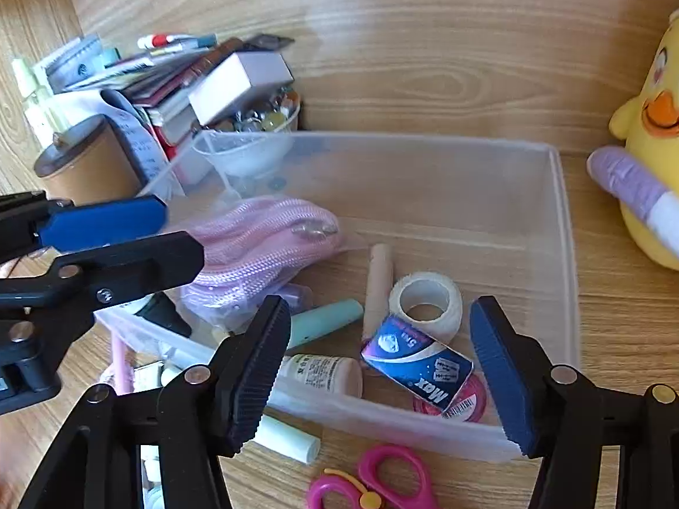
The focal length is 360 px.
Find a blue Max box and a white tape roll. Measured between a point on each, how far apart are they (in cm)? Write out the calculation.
Blue Max box: pixel (425, 366), depth ≈ 15.2 cm
White tape roll: pixel (415, 289), depth ≈ 19.1 cm
Difference across the image ≈ 2.8 cm
Depth difference = 19.1 − 15.2 = 3.9 cm
Straight-line distance = √(difference across the image² + depth difference²) = √(2.8² + 3.9²) = 4.8 cm
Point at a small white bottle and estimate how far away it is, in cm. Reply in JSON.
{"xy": [330, 374], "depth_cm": 15.7}
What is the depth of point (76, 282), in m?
0.073
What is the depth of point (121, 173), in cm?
27.6
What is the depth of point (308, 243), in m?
0.215
